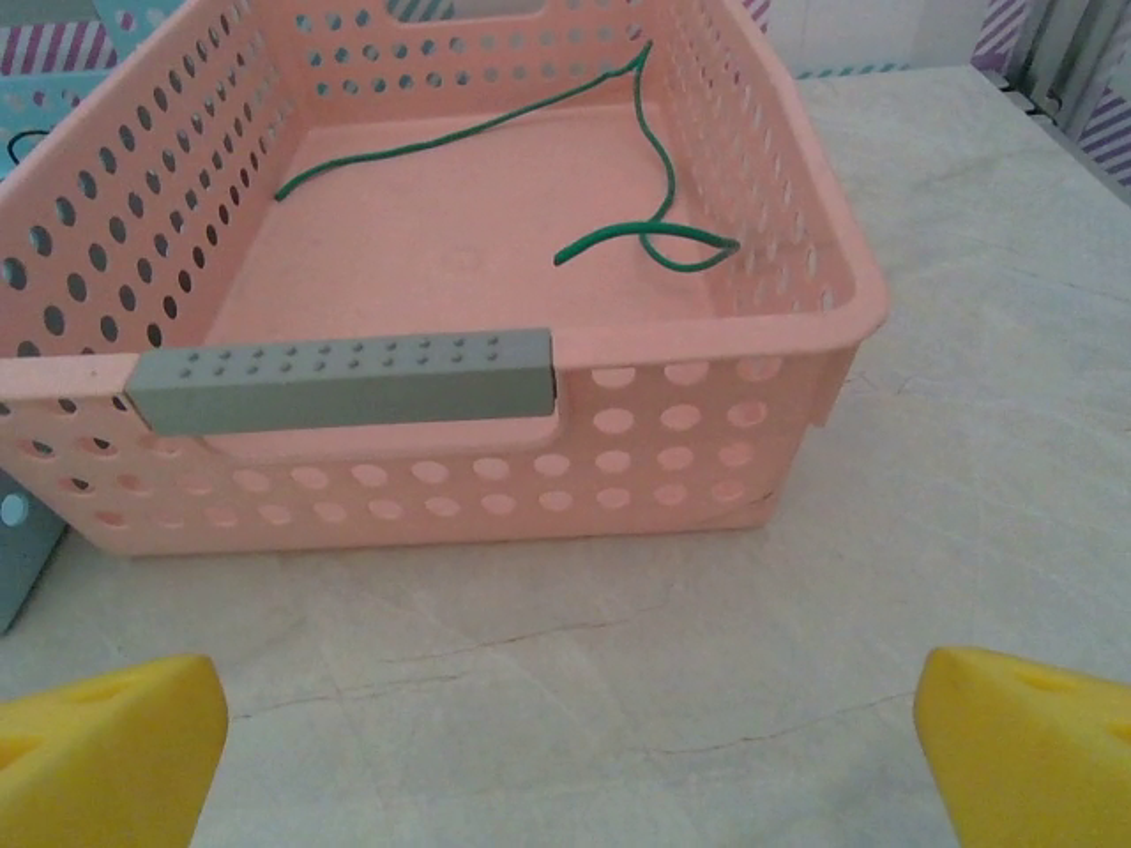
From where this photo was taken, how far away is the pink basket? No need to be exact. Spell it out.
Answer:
Six inches
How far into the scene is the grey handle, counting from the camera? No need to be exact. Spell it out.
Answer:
Five inches
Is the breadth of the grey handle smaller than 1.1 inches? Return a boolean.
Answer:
True
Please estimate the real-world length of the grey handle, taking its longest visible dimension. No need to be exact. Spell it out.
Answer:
Three inches
